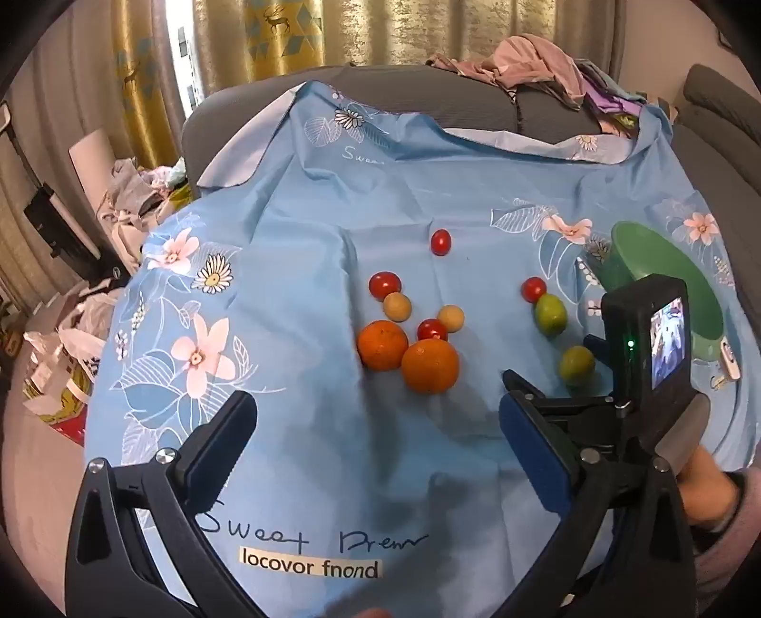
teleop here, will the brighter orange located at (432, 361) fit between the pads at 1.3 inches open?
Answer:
nope
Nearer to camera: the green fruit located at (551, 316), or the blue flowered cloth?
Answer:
the blue flowered cloth
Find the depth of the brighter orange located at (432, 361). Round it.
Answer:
8 inches
